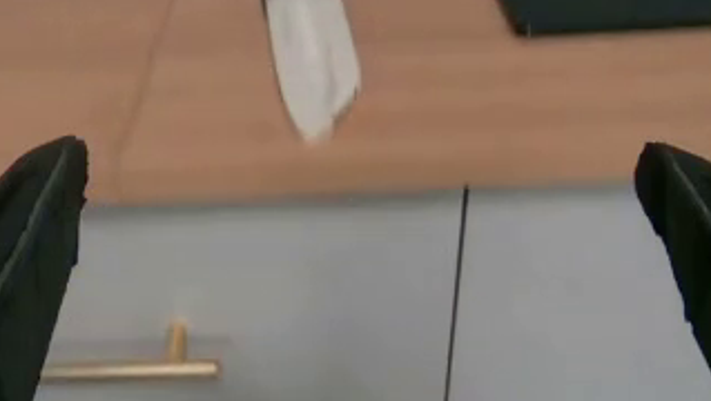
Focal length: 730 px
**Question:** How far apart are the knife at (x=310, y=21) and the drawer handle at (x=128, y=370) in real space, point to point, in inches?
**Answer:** 8.9 in

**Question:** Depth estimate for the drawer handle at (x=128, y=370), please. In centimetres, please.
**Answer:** 42.0 cm

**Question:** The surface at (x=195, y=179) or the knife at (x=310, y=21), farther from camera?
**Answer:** the knife at (x=310, y=21)

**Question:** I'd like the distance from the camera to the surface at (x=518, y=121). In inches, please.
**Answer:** 13.5 in

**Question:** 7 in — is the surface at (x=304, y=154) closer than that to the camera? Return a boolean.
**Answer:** false

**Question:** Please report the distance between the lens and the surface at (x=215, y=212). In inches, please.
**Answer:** 14.1 in

